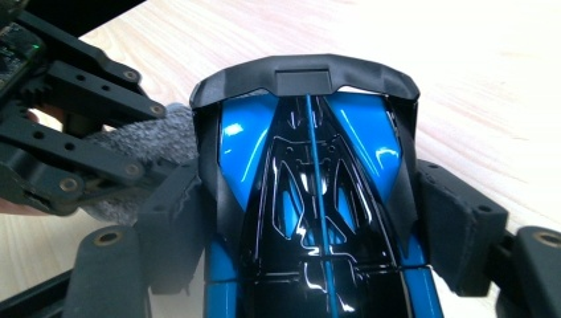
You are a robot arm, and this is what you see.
[request] Can you tell how far the cloth at (142, 142) is from the camera?
[reply] 5.1 inches.
[request] Can you tell how far the point at (326, 68) is from the camera?
[reply] 3.2 inches.
[request] Can you tell how far the point at (246, 145) is from the camera?
[reply] 3.1 inches.
